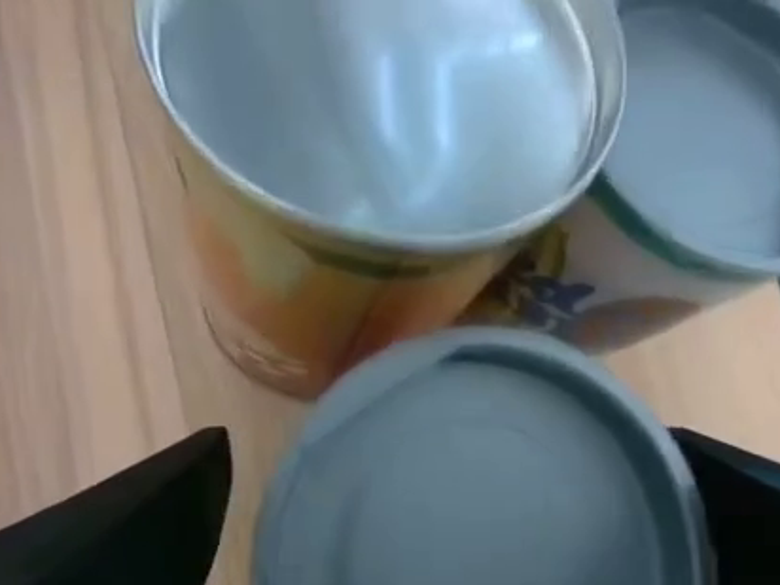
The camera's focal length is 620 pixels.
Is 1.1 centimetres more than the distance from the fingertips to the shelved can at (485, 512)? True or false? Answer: false
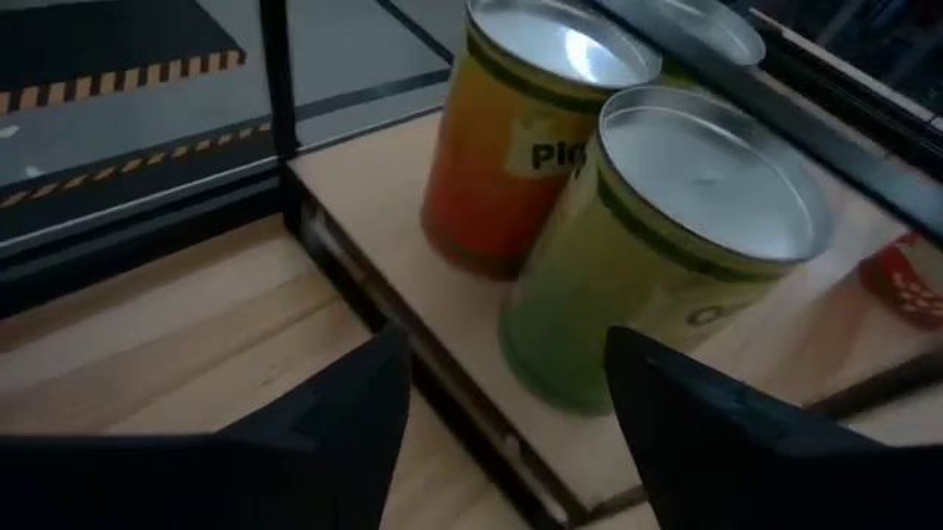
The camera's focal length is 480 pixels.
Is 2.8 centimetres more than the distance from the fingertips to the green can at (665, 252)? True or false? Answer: false
